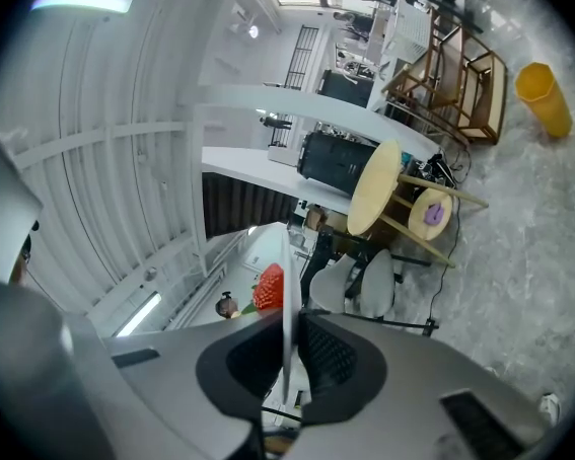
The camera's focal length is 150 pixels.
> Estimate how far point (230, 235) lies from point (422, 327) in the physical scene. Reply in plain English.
The distance separating point (422, 327) and point (230, 235) is roughly 3.9 m.
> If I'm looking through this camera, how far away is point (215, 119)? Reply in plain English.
The camera is separated from point (215, 119) by 4.3 m.
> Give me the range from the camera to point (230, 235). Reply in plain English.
The estimated depth of point (230, 235) from the camera is 3.7 m.
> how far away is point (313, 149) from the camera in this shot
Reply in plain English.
From where the picture was taken, point (313, 149) is about 1.6 m away.
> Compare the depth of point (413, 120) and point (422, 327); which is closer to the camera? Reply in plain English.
From the camera's viewpoint, the closer of point (413, 120) and point (422, 327) is point (422, 327).
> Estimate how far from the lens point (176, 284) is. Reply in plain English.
The depth at point (176, 284) is 2.5 m.
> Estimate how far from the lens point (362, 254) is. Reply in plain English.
Seen from the camera, point (362, 254) lies at a depth of 1.3 m.
